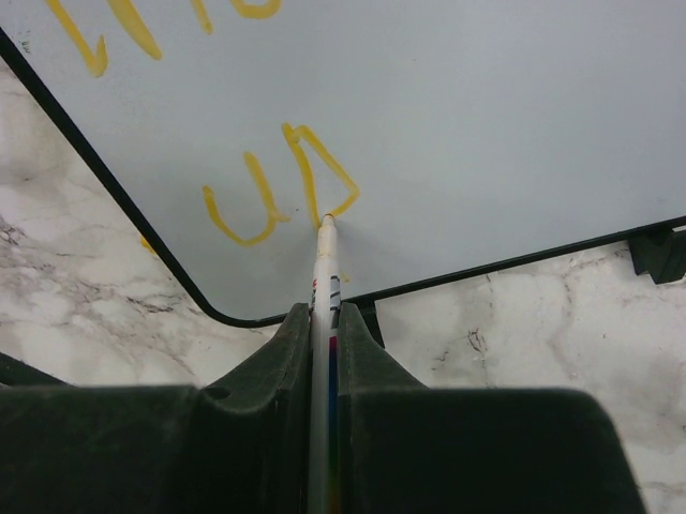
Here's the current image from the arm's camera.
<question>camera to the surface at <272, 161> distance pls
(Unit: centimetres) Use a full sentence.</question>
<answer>By my estimate, the surface at <272, 161> is 16.3 cm from the camera.</answer>
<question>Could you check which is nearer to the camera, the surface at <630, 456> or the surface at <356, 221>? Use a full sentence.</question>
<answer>When the surface at <630, 456> and the surface at <356, 221> are compared by distance to the camera, the closer is the surface at <356, 221>.</answer>
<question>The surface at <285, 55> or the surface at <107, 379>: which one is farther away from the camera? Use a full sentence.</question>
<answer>Between the surface at <285, 55> and the surface at <107, 379>, the object deeper in the scene is the surface at <107, 379>.</answer>
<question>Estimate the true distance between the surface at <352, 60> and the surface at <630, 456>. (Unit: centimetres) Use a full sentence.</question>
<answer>Between the surface at <352, 60> and the surface at <630, 456>, the distance is 24.2 cm.</answer>
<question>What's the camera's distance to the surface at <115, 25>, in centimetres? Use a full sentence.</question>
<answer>The estimated depth of the surface at <115, 25> from the camera is 12.8 cm.</answer>
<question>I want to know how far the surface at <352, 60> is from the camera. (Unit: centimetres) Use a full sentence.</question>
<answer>From the lens, the surface at <352, 60> is about 14.0 cm away.</answer>
